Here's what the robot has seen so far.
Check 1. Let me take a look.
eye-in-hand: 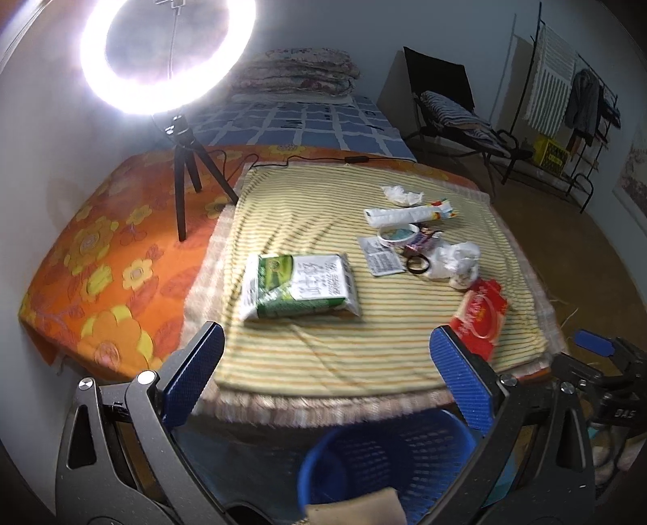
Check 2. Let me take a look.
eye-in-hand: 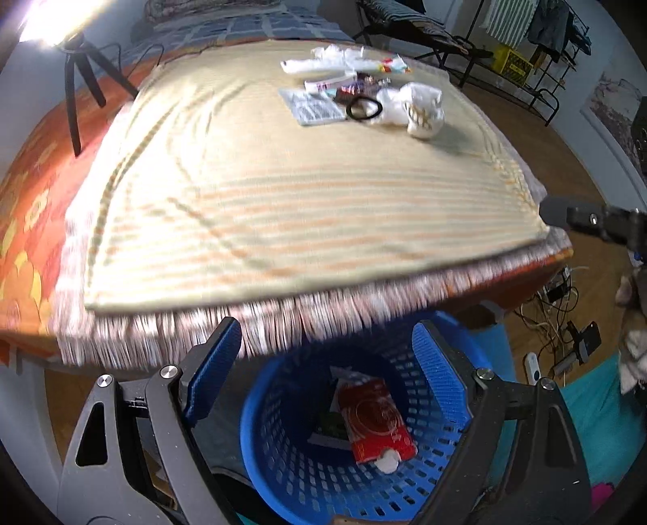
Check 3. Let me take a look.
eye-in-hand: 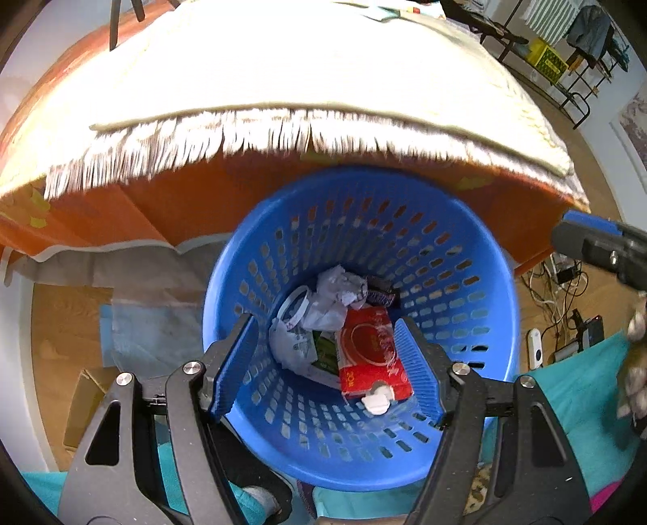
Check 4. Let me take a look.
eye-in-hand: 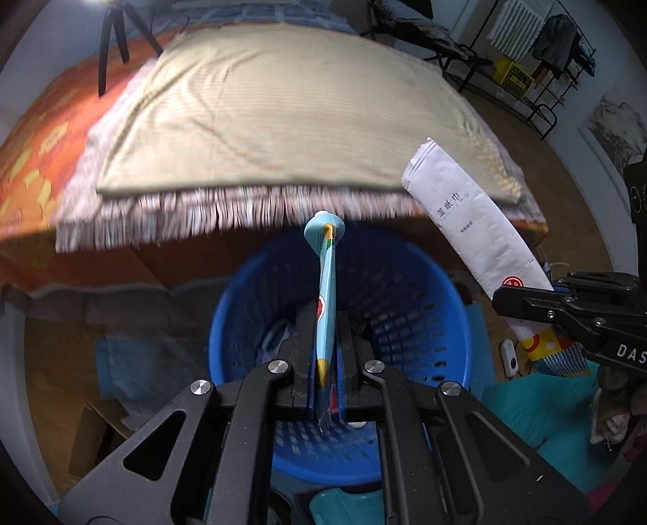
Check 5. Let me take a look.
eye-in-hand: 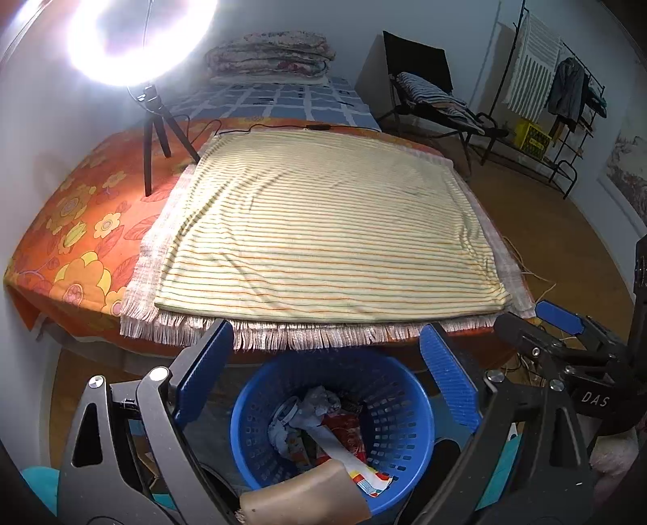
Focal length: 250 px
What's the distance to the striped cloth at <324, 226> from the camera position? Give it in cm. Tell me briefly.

The striped cloth at <324, 226> sits about 36.8 cm away.

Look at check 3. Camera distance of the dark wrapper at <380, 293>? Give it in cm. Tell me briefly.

That's 36.5 cm.

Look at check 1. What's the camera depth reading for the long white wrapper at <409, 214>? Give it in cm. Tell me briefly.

Roughly 41.9 cm.

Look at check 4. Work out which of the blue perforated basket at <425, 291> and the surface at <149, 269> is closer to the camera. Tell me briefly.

The surface at <149, 269> is in front.

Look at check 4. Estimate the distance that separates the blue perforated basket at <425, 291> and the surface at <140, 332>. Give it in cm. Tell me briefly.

About 48.7 cm, straight-line.

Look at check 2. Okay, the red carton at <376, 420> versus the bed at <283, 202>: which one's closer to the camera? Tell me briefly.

The bed sits closer.

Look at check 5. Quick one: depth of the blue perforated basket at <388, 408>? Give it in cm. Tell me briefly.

Maybe 35.1 cm.

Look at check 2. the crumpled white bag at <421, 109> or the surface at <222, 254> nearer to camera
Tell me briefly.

It's the surface at <222, 254>.

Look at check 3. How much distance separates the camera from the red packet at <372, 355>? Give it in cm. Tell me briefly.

Depth: 29.2 cm.

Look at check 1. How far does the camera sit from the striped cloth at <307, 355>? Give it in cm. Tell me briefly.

27.2 cm or so.

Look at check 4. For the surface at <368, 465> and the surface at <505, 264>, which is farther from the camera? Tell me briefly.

The farther one is the surface at <368, 465>.

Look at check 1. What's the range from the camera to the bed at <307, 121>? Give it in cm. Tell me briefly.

About 93.3 cm.

